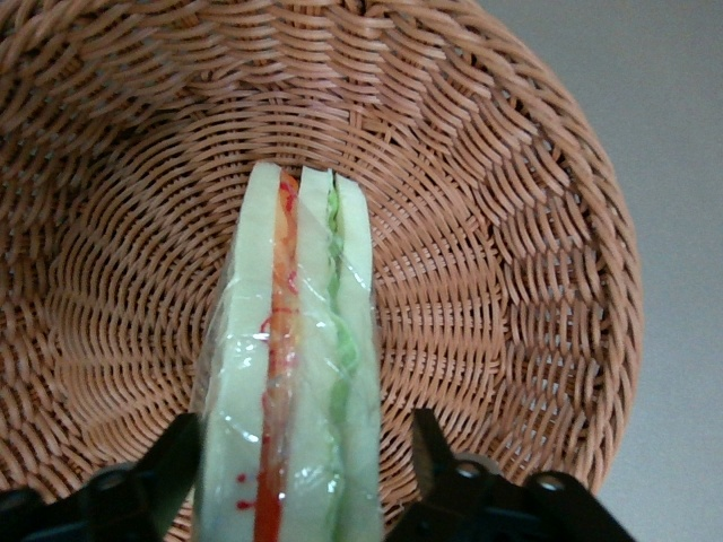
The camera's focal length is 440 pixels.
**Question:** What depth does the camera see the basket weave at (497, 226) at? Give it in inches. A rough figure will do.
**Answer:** 8 in

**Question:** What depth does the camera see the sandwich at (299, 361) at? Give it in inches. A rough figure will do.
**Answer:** 5 in

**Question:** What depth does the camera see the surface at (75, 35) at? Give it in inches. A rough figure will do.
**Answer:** 6 in

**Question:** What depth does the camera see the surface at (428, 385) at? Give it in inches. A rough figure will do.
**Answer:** 8 in

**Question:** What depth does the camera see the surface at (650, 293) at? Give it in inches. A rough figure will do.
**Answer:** 9 in

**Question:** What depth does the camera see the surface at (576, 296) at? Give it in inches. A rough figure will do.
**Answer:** 7 in

